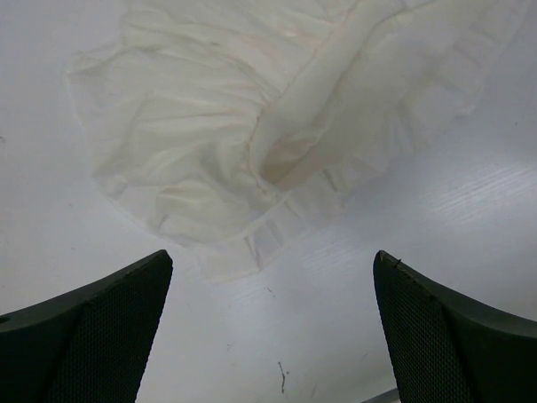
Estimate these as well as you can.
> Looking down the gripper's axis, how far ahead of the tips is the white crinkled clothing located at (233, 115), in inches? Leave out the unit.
7.0
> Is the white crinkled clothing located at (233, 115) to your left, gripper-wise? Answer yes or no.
Yes.
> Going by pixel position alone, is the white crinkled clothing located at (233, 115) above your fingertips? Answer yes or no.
Yes.
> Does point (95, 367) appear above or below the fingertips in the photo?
Below.
